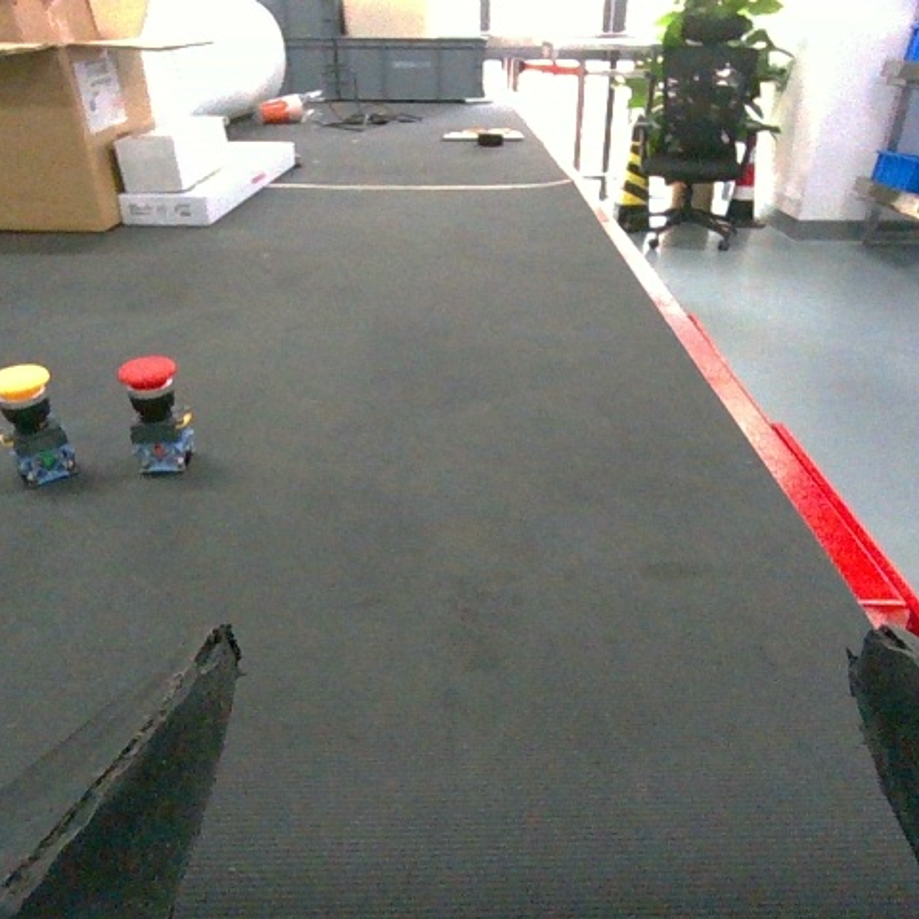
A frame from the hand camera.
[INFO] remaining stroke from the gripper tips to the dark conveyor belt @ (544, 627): 248 millimeters
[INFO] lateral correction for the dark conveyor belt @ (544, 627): Right
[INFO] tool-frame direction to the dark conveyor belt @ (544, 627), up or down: Down
